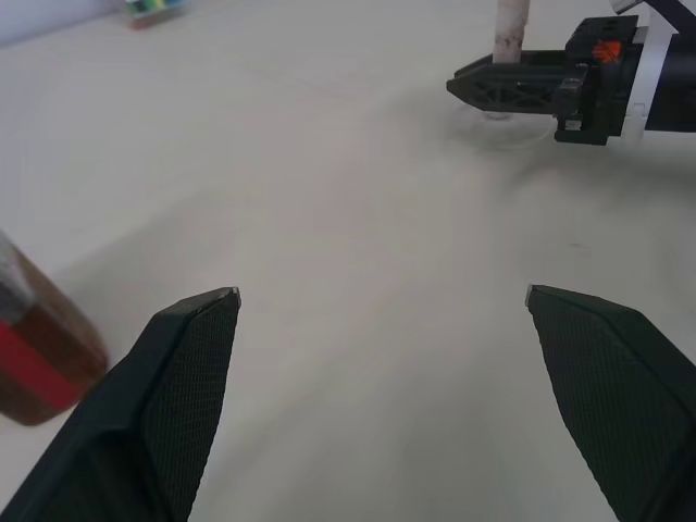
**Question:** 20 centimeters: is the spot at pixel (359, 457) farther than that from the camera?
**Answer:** No.

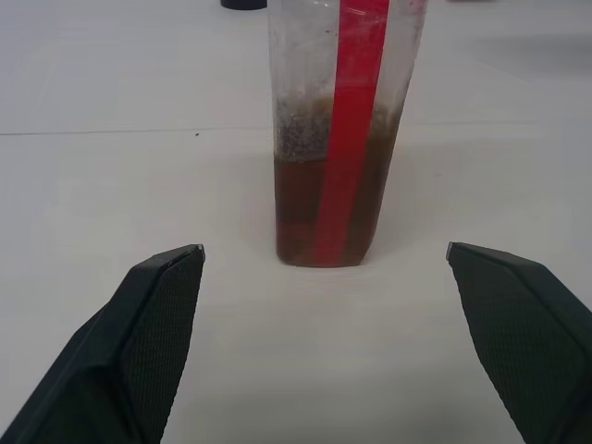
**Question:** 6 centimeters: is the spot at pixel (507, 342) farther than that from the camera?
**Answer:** Yes.

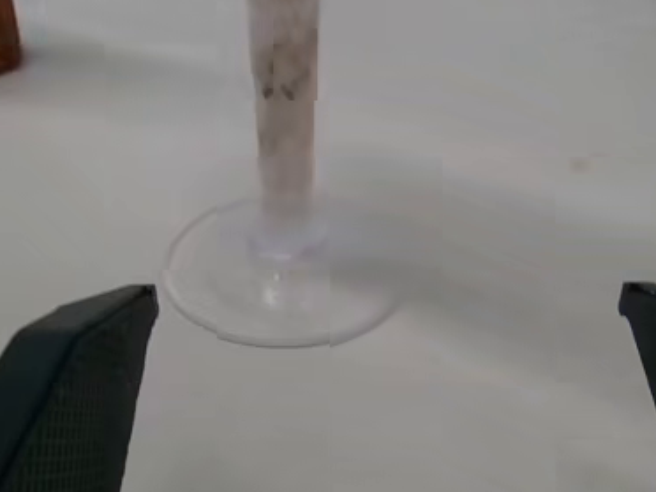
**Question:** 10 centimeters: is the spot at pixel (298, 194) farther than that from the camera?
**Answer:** Yes.

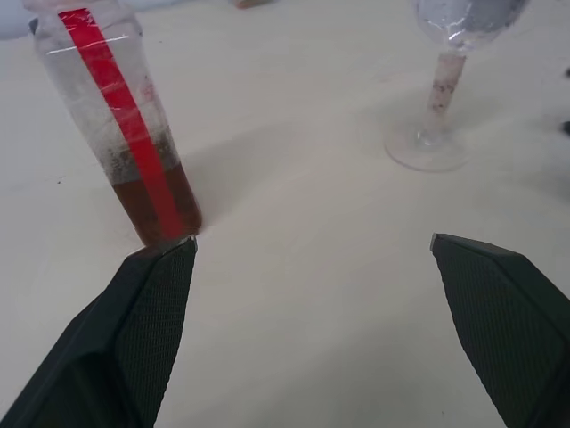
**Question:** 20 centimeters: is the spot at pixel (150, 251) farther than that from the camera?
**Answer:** No.

